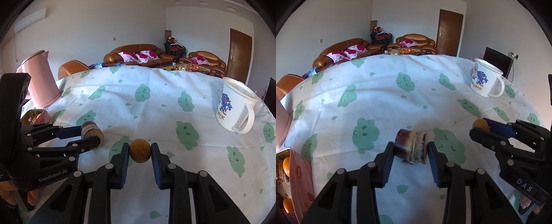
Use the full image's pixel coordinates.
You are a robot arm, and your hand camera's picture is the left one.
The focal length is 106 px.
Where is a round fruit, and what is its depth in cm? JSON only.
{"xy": [140, 151], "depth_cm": 10.6}
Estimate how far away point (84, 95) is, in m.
0.325
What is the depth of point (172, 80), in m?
0.277
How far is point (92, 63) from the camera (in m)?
2.154
